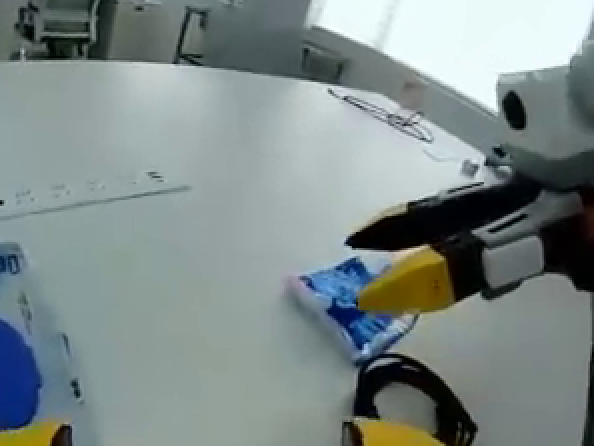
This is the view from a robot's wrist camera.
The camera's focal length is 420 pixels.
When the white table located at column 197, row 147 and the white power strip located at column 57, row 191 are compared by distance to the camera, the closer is the white power strip.
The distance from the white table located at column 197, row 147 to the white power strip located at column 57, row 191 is 26.1 centimetres.
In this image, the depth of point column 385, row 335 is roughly 39.0 centimetres.
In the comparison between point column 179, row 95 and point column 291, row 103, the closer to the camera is point column 179, row 95.
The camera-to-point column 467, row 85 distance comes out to 220.3 centimetres.
